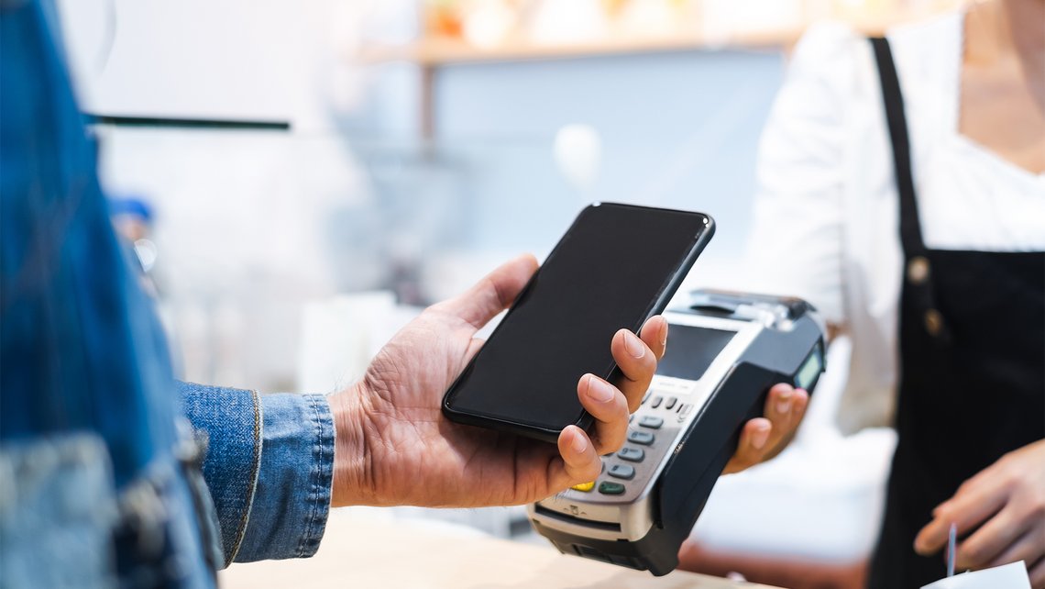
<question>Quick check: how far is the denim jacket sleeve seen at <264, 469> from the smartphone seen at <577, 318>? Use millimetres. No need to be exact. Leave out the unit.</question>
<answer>170</answer>
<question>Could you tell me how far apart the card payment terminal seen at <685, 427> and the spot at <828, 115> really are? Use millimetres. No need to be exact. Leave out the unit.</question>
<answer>345</answer>
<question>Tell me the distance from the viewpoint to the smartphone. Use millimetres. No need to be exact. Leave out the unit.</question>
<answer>716</answer>
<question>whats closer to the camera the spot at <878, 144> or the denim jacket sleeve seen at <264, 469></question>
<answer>denim jacket sleeve seen at <264, 469></answer>
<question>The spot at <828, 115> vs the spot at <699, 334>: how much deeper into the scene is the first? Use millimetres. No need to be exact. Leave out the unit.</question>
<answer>207</answer>
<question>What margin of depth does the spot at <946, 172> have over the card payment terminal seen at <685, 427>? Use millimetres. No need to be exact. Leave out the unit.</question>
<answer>227</answer>
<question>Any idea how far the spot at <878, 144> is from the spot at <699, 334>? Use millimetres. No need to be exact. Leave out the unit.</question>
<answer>267</answer>
